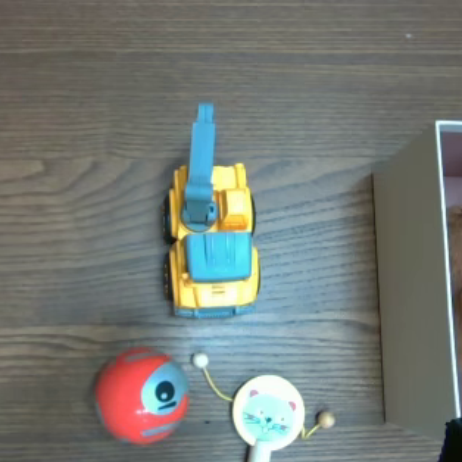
- The red ball — how wide is it in reality? (in cm)
- Something like 5.5cm.
- Please tell me the depth of the cat-face rattle as seen from the camera. (in cm)
- Estimated at 33.0cm.
- Depth to the yellow toy truck, please. (in cm)
- The camera is 28.3cm from the yellow toy truck.
